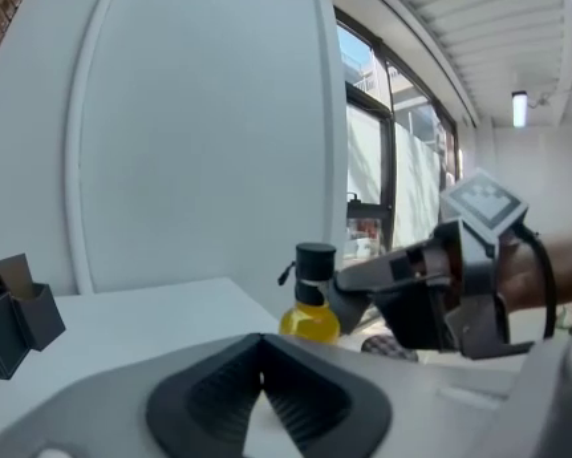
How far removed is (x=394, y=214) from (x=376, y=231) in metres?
0.208

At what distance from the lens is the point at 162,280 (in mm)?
501

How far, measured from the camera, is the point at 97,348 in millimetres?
209

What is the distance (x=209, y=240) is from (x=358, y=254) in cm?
119.5

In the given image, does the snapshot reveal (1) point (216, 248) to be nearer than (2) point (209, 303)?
No

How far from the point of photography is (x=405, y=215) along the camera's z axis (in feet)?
5.931

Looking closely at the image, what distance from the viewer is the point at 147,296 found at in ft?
1.360

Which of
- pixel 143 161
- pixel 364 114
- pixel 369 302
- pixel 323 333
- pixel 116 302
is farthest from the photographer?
pixel 364 114

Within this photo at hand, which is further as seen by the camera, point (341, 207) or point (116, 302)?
point (341, 207)

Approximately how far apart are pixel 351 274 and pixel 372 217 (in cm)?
133.7

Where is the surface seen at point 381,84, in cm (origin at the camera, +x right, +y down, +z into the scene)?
(81.9, -117.6, 140.2)

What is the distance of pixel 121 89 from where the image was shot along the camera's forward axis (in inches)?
14.73

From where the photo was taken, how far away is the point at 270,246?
69.3cm

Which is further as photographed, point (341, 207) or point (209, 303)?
point (341, 207)

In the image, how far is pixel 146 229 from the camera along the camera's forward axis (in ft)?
1.529

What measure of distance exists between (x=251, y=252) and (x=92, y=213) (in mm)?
498

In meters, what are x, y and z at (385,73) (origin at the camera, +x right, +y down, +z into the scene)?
(0.864, -1.272, 1.372)

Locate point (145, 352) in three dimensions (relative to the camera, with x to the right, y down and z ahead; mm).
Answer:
(-221, 203, 238)

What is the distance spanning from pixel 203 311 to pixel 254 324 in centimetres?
12.1

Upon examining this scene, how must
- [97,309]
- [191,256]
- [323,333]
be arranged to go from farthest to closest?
[191,256] → [97,309] → [323,333]

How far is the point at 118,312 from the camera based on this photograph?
32.1cm

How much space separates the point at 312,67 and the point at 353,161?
718mm

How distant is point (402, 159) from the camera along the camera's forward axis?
1698mm
